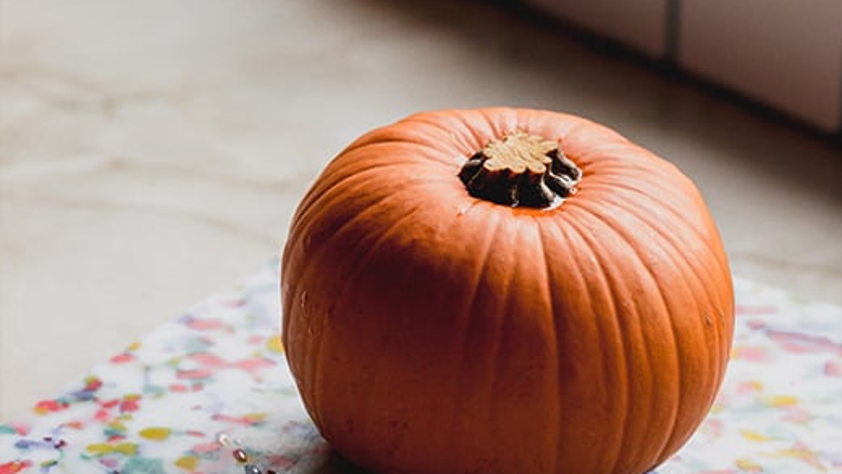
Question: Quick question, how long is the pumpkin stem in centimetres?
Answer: ~4.4 centimetres

